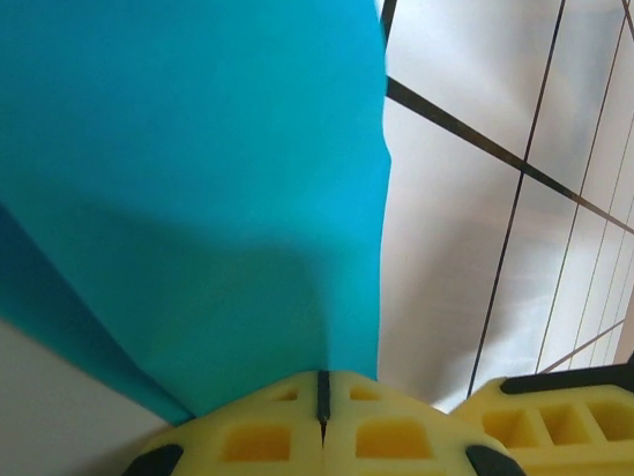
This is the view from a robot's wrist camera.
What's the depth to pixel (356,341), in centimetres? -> about 10.2 centimetres
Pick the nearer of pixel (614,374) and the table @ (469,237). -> pixel (614,374)
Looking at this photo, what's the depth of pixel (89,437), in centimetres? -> about 6.1 centimetres
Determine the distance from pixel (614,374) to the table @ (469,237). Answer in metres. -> about 0.052 metres
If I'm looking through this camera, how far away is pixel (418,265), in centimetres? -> about 12.1 centimetres
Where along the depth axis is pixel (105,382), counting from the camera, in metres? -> about 0.061 metres
